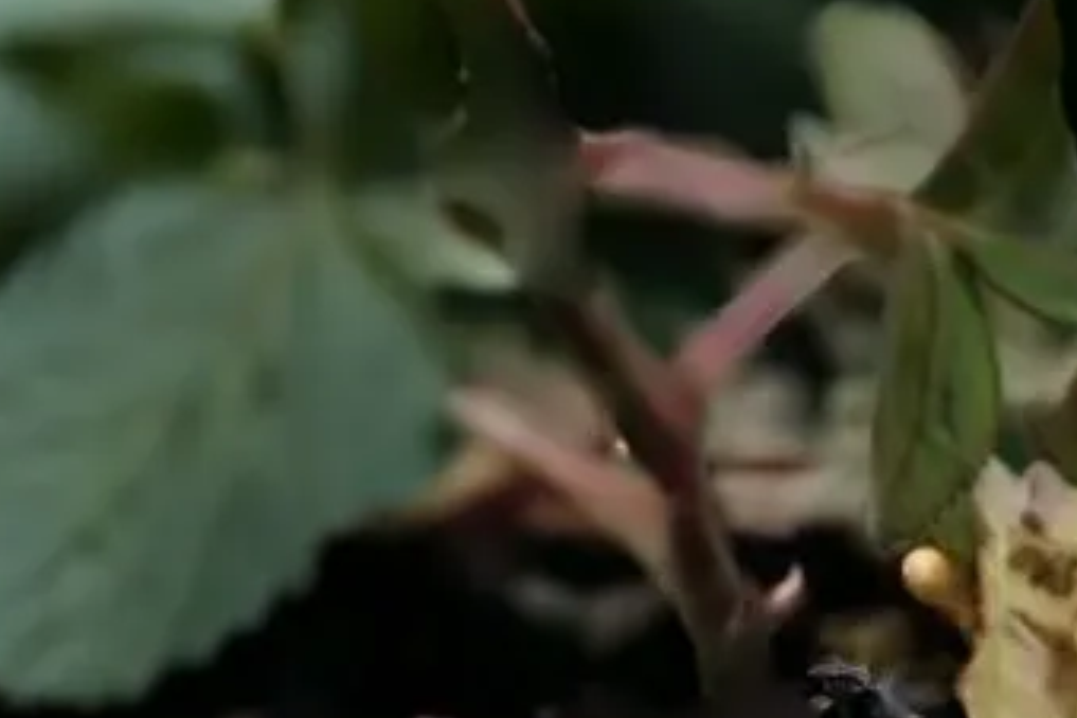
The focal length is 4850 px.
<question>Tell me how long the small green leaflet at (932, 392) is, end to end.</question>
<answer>About 1.5 centimeters</answer>
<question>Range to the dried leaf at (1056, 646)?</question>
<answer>About 23.4 centimeters</answer>
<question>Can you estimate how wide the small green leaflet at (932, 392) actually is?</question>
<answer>About 0.6 centimeters</answer>
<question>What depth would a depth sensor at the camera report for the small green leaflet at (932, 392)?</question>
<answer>About 23.8 centimeters</answer>
